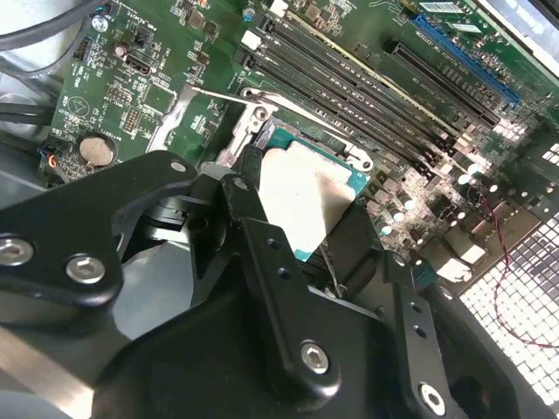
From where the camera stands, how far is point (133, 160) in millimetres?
97

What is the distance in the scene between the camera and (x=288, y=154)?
0.448 feet

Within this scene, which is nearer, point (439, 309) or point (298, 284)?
point (298, 284)

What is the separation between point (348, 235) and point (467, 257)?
16.8 centimetres

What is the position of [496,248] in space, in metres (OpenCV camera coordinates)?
(0.164, 0.031, 0.257)

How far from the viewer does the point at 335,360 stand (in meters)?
0.064

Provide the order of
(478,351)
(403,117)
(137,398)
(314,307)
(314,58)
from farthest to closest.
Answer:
(403,117)
(314,58)
(478,351)
(314,307)
(137,398)

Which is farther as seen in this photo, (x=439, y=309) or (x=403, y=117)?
(x=403, y=117)

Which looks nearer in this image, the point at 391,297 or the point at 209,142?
the point at 391,297

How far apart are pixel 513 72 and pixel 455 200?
11.2cm

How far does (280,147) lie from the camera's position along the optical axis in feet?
0.447

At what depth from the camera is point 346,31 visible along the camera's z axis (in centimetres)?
19.8

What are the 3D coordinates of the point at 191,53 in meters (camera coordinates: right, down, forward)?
(-0.050, -0.089, 0.199)

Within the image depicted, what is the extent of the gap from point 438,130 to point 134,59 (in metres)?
0.193

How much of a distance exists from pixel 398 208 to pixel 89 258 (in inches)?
9.32

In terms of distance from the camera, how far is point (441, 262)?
26.5 cm

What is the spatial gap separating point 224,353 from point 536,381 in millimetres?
227

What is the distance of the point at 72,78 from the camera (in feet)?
0.660

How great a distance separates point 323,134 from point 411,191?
8.4 centimetres

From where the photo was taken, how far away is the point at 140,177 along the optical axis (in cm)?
9.2

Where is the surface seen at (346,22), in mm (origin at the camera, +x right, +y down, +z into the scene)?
(39, -106, 196)

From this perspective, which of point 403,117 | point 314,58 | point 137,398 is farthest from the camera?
point 403,117

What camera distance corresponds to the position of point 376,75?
20.6 cm
